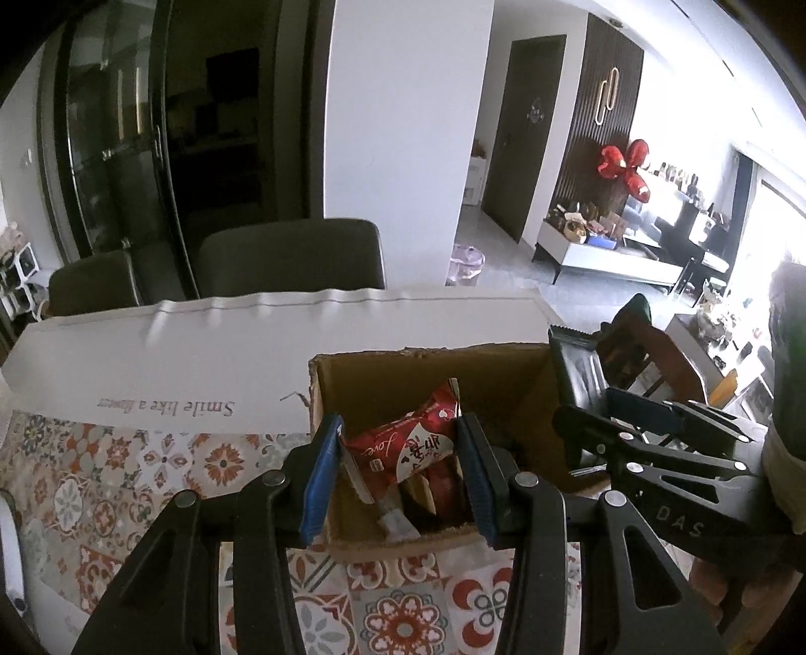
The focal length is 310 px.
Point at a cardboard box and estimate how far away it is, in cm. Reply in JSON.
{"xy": [508, 383], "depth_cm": 29.9}
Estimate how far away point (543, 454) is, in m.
0.295
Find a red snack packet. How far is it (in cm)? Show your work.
Pixel: (393, 451)
Edge pixels: (349, 473), (453, 420)
Apparent size = sqrt((453 - 349)^2 + (473 - 420)^2) = 117 px
Physical size ≈ 4.4 cm
Depth = focal length * physical size / apparent size = 310 * 4.4 / 117 = 11.7 cm
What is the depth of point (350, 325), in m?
0.494
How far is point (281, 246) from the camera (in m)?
0.528
